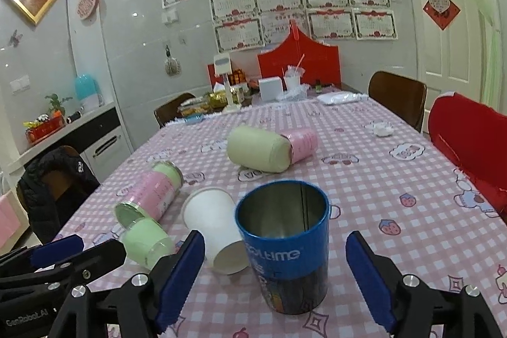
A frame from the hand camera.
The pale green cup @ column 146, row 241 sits 23.2 centimetres from the camera.
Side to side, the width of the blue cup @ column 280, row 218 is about 5.7 centimetres.
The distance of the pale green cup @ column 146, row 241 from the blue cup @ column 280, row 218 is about 16.1 centimetres.
